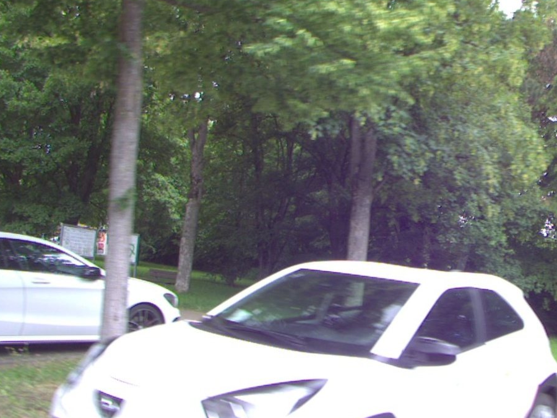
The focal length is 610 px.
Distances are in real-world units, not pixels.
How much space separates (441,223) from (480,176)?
4865 millimetres

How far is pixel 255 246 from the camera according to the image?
33659 millimetres

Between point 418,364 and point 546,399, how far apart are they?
1.91 metres

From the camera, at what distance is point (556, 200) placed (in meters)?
21.2

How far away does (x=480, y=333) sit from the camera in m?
3.79

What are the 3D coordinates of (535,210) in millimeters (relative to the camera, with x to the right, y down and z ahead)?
(8864, -53, 20098)

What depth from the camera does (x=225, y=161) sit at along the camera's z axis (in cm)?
3042

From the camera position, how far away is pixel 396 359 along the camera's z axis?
3045mm

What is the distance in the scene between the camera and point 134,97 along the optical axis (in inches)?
239

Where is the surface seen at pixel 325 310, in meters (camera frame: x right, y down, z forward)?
(0.37, 0.76, 4.79)

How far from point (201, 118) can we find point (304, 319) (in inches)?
373

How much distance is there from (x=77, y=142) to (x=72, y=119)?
436 cm

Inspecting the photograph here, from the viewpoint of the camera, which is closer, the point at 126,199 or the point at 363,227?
the point at 126,199

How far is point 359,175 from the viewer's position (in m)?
14.0

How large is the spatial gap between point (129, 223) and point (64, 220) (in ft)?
72.1

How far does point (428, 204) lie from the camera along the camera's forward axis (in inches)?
712

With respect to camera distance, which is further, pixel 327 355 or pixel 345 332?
pixel 345 332

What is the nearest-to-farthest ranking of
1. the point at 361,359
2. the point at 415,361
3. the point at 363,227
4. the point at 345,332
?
the point at 361,359
the point at 415,361
the point at 345,332
the point at 363,227

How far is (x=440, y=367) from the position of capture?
9.83 feet

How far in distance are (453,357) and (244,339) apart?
111 cm

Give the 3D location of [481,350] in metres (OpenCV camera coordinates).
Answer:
(1.27, 0.85, 3.64)

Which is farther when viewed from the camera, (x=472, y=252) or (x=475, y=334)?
(x=472, y=252)

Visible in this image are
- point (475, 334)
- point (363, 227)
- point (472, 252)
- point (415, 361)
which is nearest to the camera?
point (415, 361)
